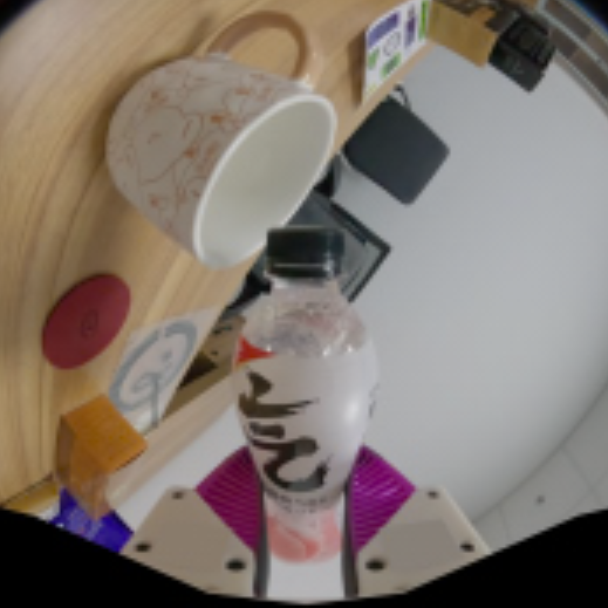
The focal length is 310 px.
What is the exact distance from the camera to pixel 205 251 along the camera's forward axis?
124 millimetres

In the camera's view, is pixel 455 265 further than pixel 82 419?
Yes

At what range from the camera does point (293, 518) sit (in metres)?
0.121

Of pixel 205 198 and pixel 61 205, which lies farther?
pixel 61 205

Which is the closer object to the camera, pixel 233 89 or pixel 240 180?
pixel 233 89

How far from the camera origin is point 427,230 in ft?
4.592

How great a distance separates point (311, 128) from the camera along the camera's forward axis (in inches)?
5.35

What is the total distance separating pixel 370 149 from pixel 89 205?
1.205 m

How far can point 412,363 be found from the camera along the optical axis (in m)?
1.493

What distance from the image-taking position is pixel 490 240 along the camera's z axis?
52.29 inches

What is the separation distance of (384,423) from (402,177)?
125.1 cm

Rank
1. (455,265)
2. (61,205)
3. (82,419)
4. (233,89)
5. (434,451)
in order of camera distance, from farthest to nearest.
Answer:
(434,451)
(455,265)
(82,419)
(61,205)
(233,89)

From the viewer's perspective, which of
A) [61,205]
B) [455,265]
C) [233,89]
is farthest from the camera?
[455,265]

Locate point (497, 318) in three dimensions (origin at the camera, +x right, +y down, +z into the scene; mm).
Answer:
(999, 56, 1365)

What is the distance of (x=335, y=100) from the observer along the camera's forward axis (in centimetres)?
28.4

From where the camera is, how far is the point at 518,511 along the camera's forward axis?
4.010 ft

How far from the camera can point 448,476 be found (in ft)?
4.997

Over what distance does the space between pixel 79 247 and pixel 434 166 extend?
1348mm

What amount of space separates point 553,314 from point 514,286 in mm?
326

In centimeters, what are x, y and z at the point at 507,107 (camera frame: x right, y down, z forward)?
(116.6, -117.7, 117.0)

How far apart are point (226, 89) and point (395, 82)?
41.3 cm

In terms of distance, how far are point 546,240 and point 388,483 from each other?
1.764m

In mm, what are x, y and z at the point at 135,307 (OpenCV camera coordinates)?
(-152, 1, 248)
